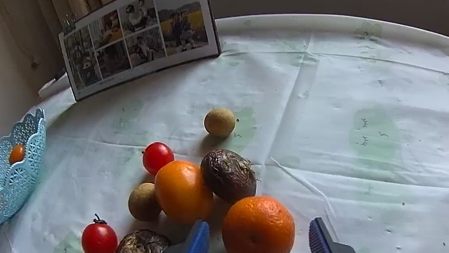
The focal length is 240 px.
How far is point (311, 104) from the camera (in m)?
0.217
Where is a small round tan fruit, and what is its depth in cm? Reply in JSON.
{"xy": [144, 201], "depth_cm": 14.9}
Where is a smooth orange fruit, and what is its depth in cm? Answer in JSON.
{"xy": [182, 192], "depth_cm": 13.7}
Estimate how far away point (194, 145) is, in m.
0.209
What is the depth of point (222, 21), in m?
0.376
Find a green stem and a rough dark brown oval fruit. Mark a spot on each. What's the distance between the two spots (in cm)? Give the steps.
Green stem: at (100, 221), depth ≈ 14.5 cm
Rough dark brown oval fruit: at (228, 174), depth ≈ 13.9 cm
Offset in the image plane ≈ 10.5 cm
Depth offset = 14.5 - 13.9 = 0.6 cm
Straight-line distance = sqrt(offset in the image plane^2 + depth offset^2) = sqrt(10.5^2 + 0.6^2) = 10.5 cm
